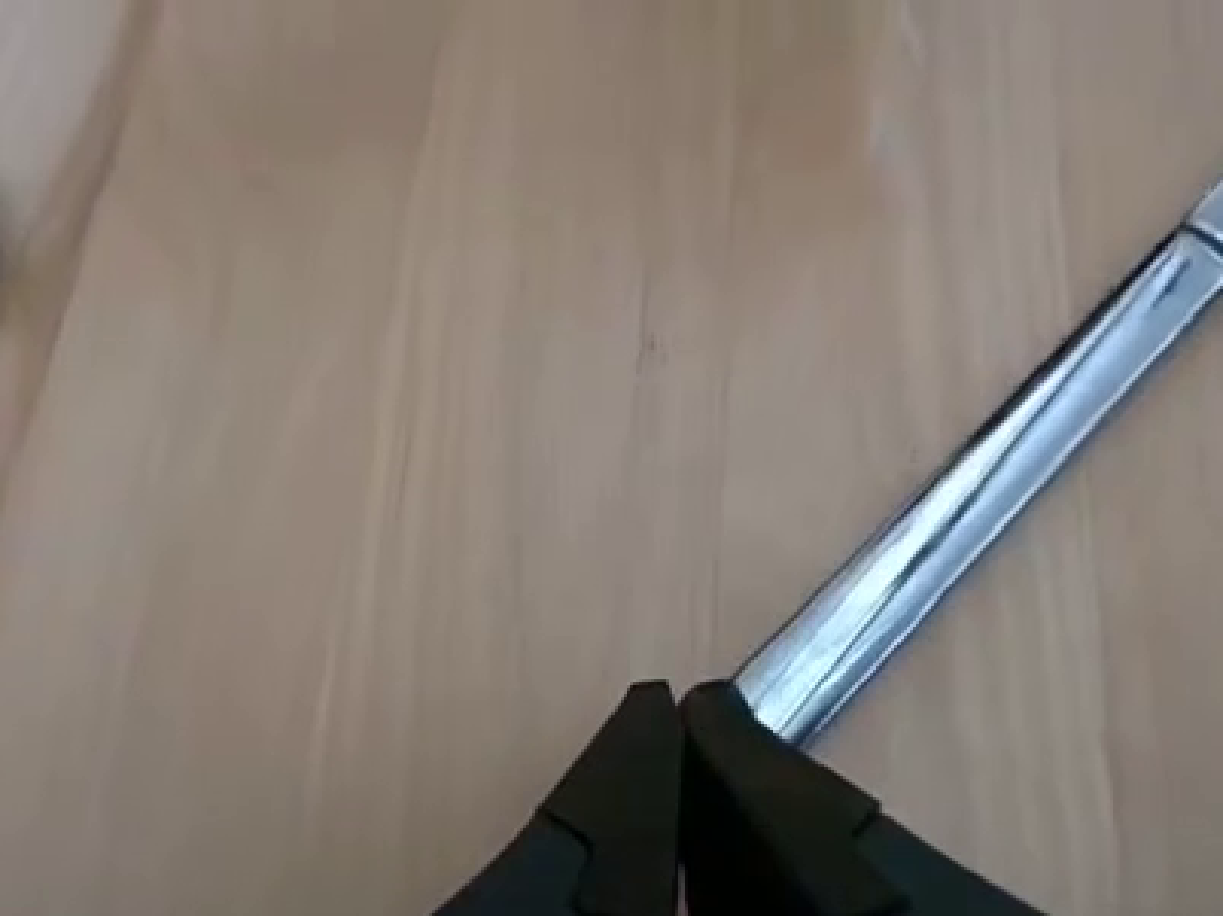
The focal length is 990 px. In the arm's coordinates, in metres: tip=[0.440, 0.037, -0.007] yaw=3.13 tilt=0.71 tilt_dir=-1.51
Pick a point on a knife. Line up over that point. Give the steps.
Knife: pixel (1035, 458)
Going straight down, the gripper lands at: (680, 728)
Error right in the image ≈ 0.043 m
Error up in the image ≈ 0.030 m
Image right, in the arm's axes = (cos(yaw), sin(yaw)) = (cos(3.13), sin(3.13)) = (-1.000, 0.012)
Image up, in the arm's axes = (-sin(yaw), cos(yaw)) = (-0.012, -1.000)
Move = error right × image right + error up × image up = 0.043 × (-1.000, 0.012) + 0.030 × (-0.012, -1.000) = (-0.043, -0.029) m
Goal = tip + move = (0.440, 0.037) + (-0.043, -0.029) = (0.397, 0.008) m
Length of the move = √((-0.043)² + (-0.029)²) = 0.052 m
Lined up already (within 0.02 m)? 0.052 ≥ 0.02, so no
